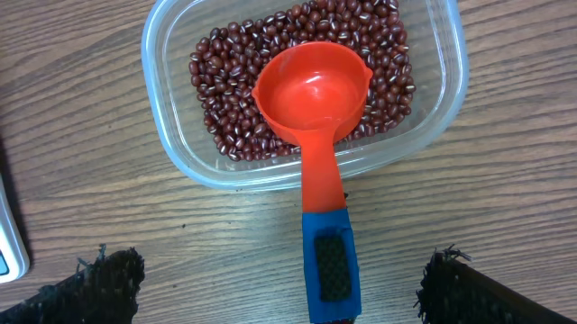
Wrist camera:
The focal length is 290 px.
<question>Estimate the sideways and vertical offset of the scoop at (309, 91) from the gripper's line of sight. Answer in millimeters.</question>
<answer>right 14 mm, up 34 mm</answer>
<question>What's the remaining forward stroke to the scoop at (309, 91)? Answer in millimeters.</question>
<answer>115 mm</answer>
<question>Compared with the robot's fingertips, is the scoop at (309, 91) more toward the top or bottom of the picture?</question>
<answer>top</answer>
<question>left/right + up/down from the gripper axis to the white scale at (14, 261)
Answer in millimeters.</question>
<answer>left 223 mm, down 103 mm</answer>
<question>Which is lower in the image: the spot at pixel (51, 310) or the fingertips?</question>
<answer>the spot at pixel (51, 310)</answer>
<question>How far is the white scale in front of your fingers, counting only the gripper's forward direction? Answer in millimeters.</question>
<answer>109 mm</answer>
